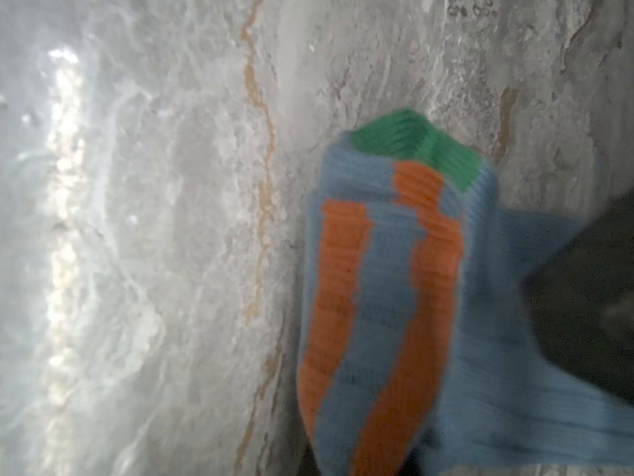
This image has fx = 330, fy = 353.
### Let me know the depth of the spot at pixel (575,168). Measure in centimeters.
13.1 cm

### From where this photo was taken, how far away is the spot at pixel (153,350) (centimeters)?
8.7 cm

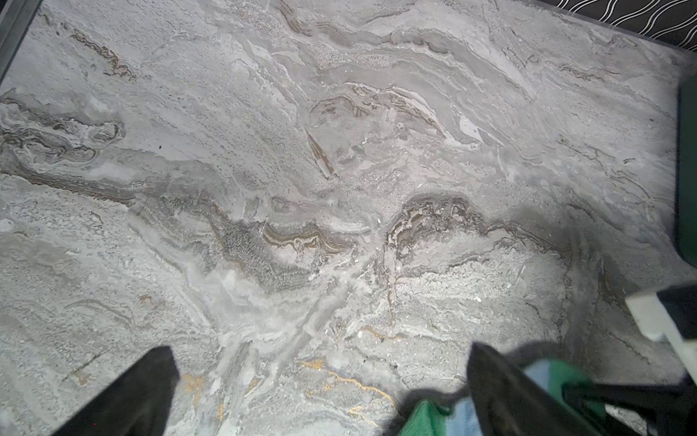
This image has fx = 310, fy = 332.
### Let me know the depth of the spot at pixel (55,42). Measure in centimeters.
25.6 cm

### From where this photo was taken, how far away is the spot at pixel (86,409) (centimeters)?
6.7 cm

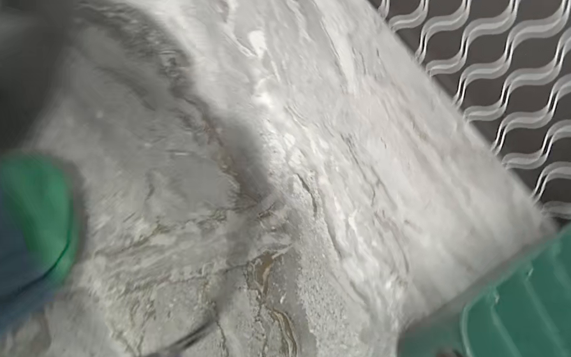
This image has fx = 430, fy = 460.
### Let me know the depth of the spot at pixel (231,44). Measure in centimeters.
41.2 cm

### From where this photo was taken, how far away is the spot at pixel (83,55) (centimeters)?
33.2 cm

